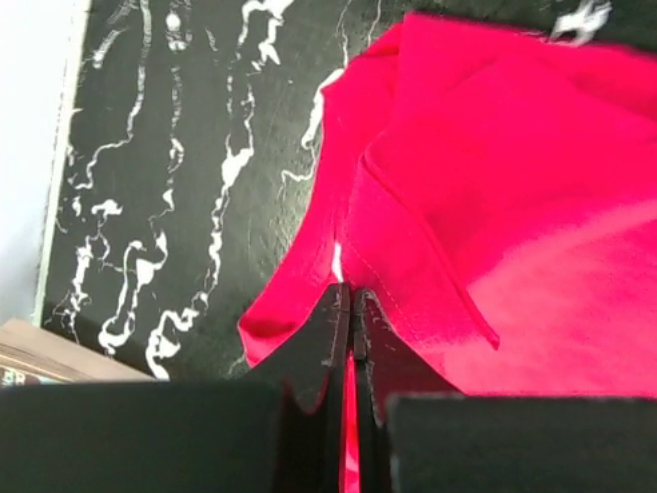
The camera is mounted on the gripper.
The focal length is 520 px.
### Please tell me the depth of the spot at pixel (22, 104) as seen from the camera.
Approximately 32.8 cm.

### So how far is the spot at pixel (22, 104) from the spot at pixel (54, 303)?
Somewhere around 15.2 cm.

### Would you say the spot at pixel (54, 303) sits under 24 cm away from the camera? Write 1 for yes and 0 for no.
0

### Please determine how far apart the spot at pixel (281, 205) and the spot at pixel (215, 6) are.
Best guess: 11.4 cm.

